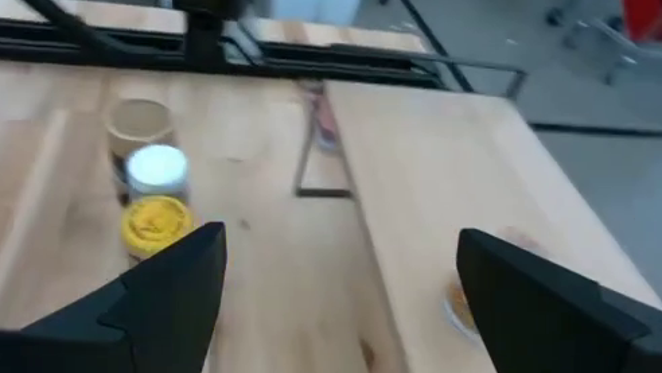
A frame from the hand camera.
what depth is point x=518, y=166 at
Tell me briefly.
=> Depth: 38cm.
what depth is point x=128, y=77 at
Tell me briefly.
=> Depth: 57cm.
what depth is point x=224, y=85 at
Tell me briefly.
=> Depth: 60cm.
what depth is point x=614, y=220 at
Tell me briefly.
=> Depth: 180cm.
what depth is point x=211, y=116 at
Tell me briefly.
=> Depth: 55cm.
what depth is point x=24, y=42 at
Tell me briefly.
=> Depth: 54cm.
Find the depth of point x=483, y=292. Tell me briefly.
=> Around 10cm.
